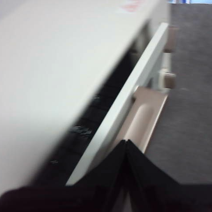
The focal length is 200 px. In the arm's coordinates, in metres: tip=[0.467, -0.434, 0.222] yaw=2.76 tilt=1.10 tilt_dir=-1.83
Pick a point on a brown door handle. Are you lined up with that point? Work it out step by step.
Brown door handle: at (142, 119)
Going straight down, the gripper lands at: (127, 154)
Offset right in the picture ≈ 0.009 m
Offset up in the picture ≈ 0.032 m
Picture right, in the arm's axes = (cos(yaw), sin(yaw)) = (cos(2.76), sin(2.76)) = (-0.928, 0.372)
Picture up, in the arm's axes = (-sin(yaw), cos(yaw)) = (-0.372, -0.928)
Move = offset right × picture right + offset up × picture up = 0.009 × (-0.928, 0.372) + 0.032 × (-0.372, -0.928) = (-0.020, -0.026) m
Goal = tip + move = (0.467, -0.434) + (-0.020, -0.026) = (0.447, -0.460) m
Distance to move = √((-0.020)² + (-0.026)²) = 0.033 m
Lined up (within 0.02 m)? 0.033 ≥ 0.02, so no
